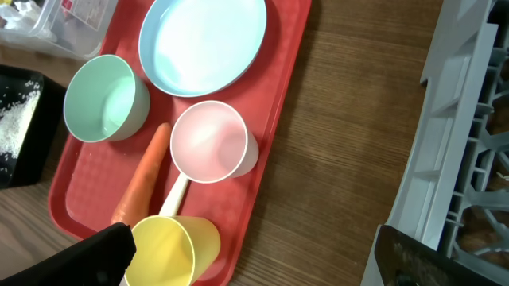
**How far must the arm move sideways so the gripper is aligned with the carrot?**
Measured sideways from the fingers, the position of the carrot is 14.5 centimetres to the left.

